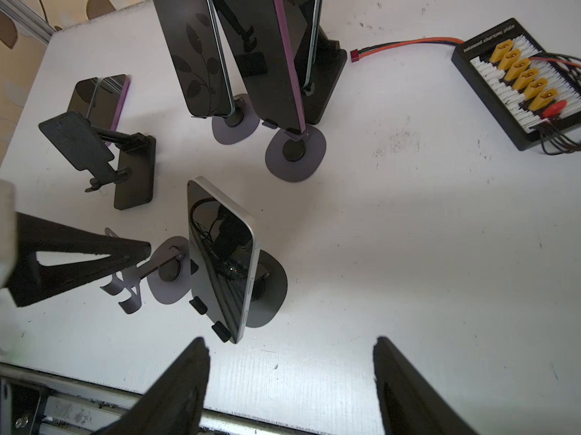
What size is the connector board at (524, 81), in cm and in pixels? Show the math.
Physical size ≈ 13.7 cm
Endpoints: (486, 31), (561, 130)
Size in pixels = √((561 − 486)² + (130 − 31)²) = 124 px
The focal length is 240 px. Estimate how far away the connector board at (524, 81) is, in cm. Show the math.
Depth = focal length × physical size ÷ size in pixels = 240 × 13.7 ÷ 124 = 26.5 cm
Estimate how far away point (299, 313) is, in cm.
28.0
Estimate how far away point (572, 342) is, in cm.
20.8
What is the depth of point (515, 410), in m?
0.207
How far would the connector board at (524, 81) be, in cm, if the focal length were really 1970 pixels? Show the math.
Depth = focal length × physical size ÷ size in pixels = 1970 × 13.7 ÷ 124 = 217.7 cm
